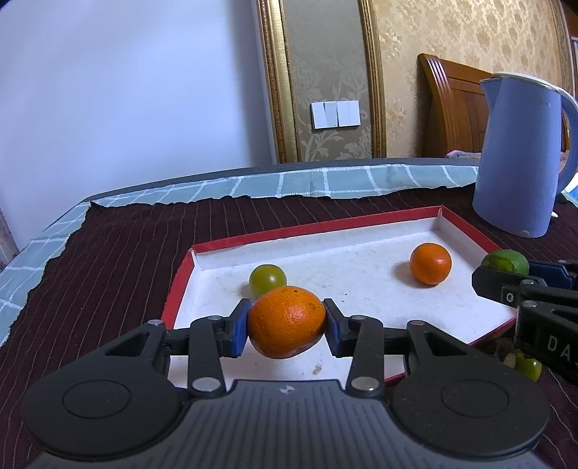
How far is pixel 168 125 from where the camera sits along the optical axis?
0.790m

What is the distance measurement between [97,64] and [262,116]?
647 mm

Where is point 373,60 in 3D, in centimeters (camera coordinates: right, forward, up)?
(29.1, 73.7, 61.2)

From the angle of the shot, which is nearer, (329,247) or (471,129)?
(329,247)

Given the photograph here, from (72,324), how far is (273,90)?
2.507ft

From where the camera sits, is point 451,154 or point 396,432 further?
point 451,154

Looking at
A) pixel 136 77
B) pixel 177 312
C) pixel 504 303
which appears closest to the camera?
pixel 504 303

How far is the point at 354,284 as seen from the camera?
24.9 cm

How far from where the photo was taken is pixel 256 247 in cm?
29.2

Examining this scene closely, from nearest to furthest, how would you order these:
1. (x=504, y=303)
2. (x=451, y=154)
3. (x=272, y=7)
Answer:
(x=504, y=303)
(x=272, y=7)
(x=451, y=154)

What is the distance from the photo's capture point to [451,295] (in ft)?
0.710

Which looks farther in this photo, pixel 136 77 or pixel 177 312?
pixel 136 77

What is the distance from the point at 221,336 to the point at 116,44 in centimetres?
102.5

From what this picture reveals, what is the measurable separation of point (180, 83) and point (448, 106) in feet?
3.201

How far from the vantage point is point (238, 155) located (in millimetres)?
895

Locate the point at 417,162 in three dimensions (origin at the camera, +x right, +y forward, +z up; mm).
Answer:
(308, 569, 182)

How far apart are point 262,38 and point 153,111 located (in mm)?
425

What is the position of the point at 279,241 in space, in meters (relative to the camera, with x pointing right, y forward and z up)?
(-0.009, 0.293, -0.002)

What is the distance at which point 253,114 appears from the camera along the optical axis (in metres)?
0.837

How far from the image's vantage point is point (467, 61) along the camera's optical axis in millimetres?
851

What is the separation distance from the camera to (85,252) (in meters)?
0.369

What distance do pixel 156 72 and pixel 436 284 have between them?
0.948 meters

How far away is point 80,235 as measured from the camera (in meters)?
0.427
